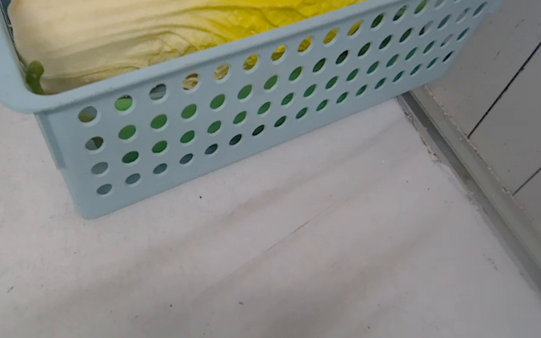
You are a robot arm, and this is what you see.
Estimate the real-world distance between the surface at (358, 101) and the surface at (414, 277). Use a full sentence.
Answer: The distance separating the surface at (358, 101) and the surface at (414, 277) is roughly 11 centimeters.
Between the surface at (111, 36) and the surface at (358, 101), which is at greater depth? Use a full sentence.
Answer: As for the surface at (111, 36) and the surface at (358, 101), the farther away is the surface at (358, 101).
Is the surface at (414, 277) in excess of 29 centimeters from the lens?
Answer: no
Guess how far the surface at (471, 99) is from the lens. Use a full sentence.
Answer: The range from the camera to the surface at (471, 99) is 36 centimeters.
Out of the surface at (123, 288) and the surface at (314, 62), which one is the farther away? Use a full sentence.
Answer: Comparing how far the surface at (123, 288) and the surface at (314, 62) are from the camera, the farther is the surface at (314, 62).
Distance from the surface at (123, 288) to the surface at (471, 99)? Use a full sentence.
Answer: The surface at (471, 99) and the surface at (123, 288) sit about 32 centimeters from each other.
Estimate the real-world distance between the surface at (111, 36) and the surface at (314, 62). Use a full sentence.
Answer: A string stretched from the surface at (111, 36) to the surface at (314, 62) would measure 11 centimeters.
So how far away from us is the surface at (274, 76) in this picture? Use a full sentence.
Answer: The surface at (274, 76) has a depth from the camera of 20 centimeters.
